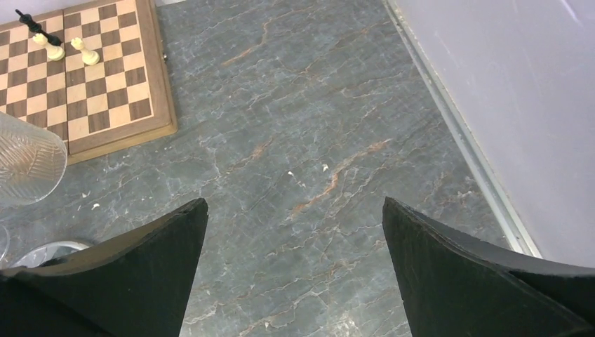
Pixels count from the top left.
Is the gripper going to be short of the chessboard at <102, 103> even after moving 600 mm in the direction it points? No
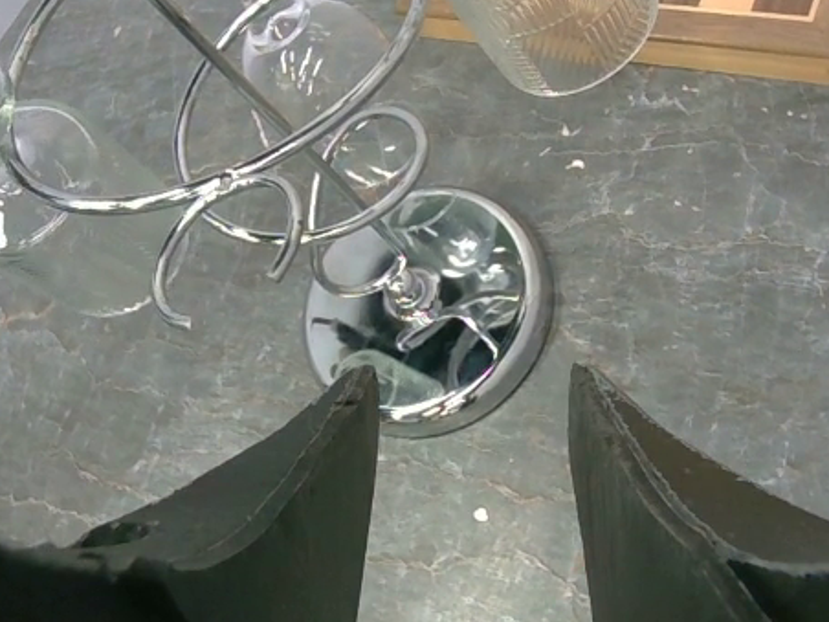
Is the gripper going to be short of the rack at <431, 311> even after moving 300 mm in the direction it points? No
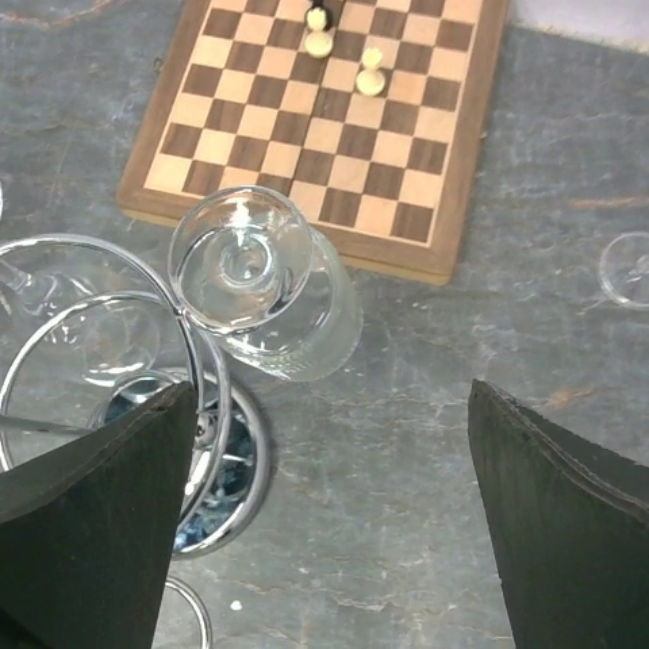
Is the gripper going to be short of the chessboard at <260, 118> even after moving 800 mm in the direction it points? No
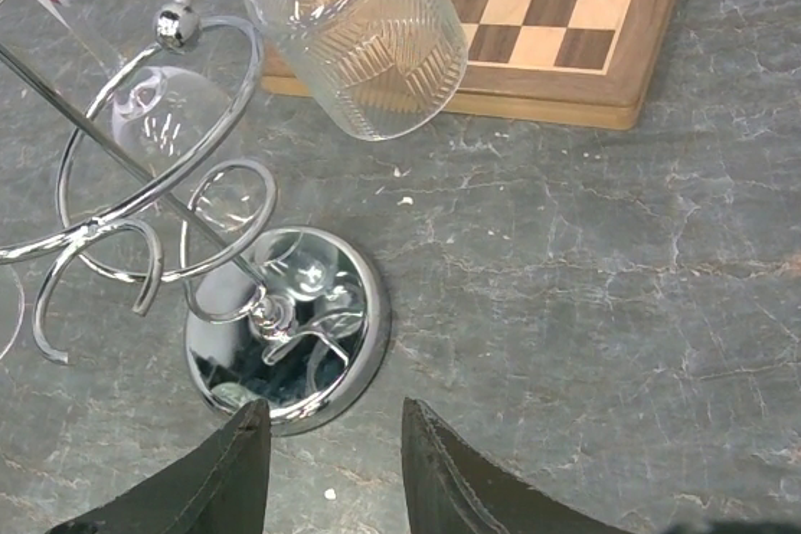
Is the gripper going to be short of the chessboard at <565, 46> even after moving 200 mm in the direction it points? Yes
